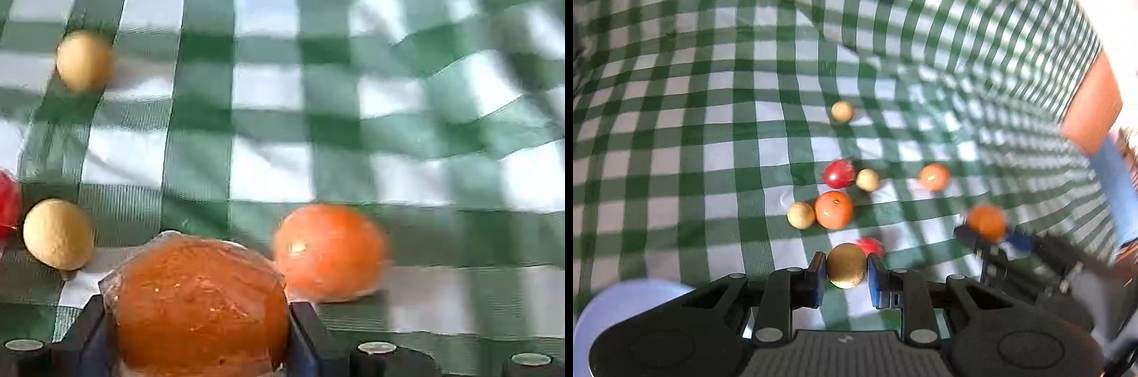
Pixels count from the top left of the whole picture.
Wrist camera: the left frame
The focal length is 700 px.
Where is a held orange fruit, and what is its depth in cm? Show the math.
Pixel: (203, 321)
Endpoints: (110, 317), (289, 325)
Span in the image = sqrt((289 - 110)**2 + (325 - 317)**2) = 179 px
Real span ~ 3.2 cm
Depth = focal length * real span / span in the image = 700 * 3.2 / 179 = 12.5 cm
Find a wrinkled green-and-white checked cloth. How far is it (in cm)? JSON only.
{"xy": [398, 51], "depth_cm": 33.6}
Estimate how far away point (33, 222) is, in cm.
24.3
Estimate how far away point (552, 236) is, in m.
0.256
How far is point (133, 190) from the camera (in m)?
0.270
